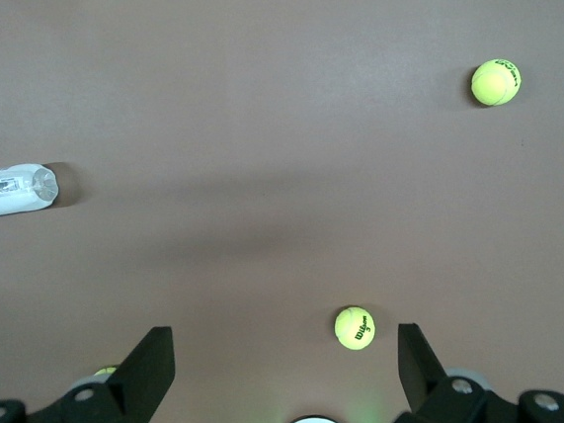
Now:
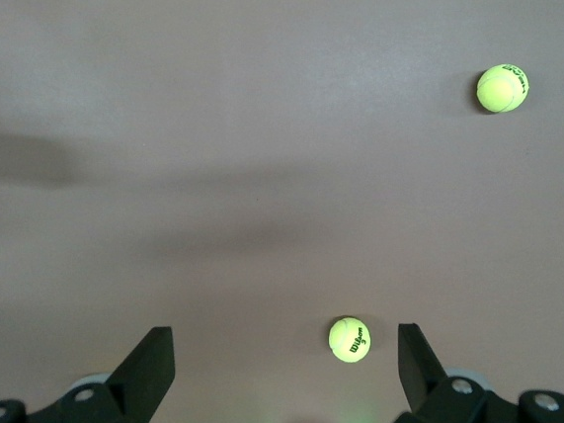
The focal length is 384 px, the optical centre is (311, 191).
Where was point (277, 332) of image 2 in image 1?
[284, 322]
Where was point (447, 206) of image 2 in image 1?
[446, 196]
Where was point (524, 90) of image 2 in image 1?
[517, 83]
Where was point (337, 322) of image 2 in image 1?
[342, 311]
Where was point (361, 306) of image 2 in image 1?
[365, 296]
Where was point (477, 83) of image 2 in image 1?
[471, 78]
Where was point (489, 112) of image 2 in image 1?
[484, 105]
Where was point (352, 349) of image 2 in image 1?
[357, 336]
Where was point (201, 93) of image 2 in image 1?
[207, 94]
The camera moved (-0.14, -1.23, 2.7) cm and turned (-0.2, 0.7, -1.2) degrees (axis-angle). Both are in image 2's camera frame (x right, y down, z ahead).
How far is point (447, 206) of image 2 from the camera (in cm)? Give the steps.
Match in image 1: (446, 196)
Lens distortion: small
With the camera's turn undone = (446, 196) rotated by (0.2, -0.7, 1.2) degrees = (441, 197)
Shift in y = 197 − 206 = -9 px, too small to triangulate
Depth ≈ 61.3 cm
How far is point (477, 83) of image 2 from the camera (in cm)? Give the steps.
Match in image 1: (471, 78)
Lens distortion: small
With the camera's turn undone = (471, 78) rotated by (0.2, -0.7, 1.2) degrees = (468, 80)
Shift in x = 468 − 477 = -9 px, too small to triangulate
Depth ≈ 57.6 cm
